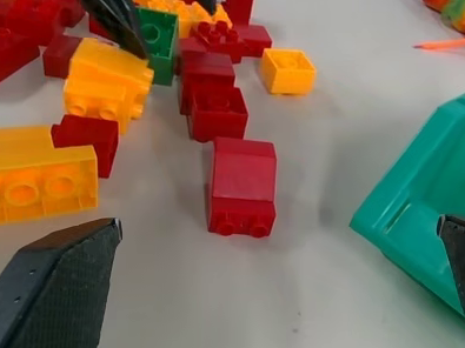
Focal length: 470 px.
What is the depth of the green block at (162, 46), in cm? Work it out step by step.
True size ≈ 4.5 cm
Endpoints: (156, 10), (169, 84)
Size in the image = √((169 − 156)² + (84 − 10)²) = 75 px
Distance = focal length × true size / size in the image = 470 × 4.5 / 75 = 28.2 cm
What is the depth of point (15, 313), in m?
0.063
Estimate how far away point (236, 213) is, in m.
0.219
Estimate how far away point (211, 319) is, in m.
0.191
